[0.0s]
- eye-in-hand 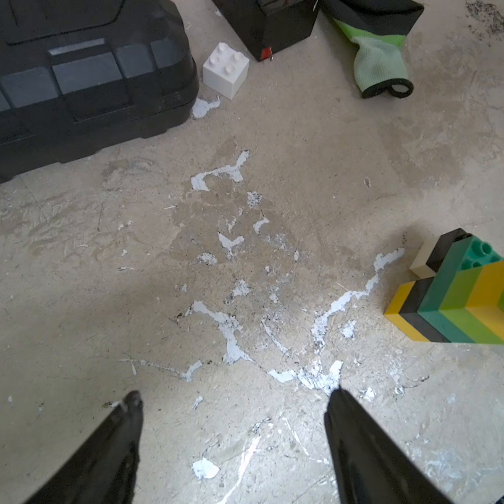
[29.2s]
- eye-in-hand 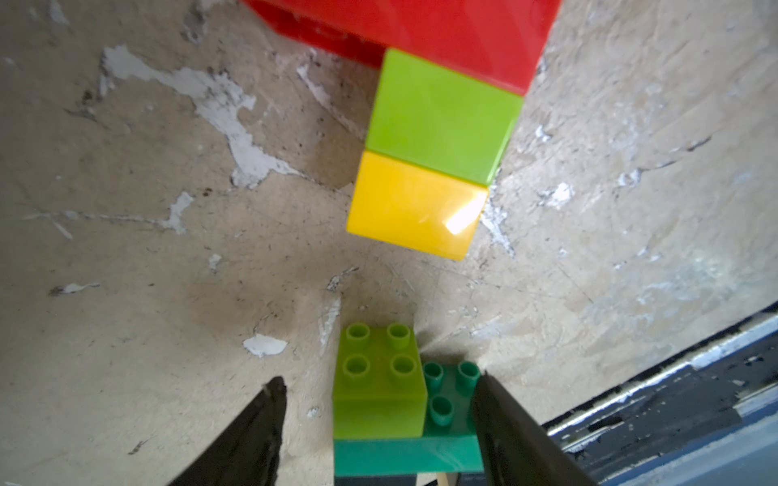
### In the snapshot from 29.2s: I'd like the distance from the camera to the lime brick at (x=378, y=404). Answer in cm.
9.0 centimetres

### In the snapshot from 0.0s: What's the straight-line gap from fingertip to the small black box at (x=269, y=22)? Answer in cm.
28.4 centimetres

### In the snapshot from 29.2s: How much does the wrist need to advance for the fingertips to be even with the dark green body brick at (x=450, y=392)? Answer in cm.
1.1 centimetres

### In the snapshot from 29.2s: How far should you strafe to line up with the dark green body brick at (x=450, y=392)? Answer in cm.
Right 2.6 centimetres

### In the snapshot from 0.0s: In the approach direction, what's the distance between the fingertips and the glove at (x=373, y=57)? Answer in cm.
26.4 centimetres

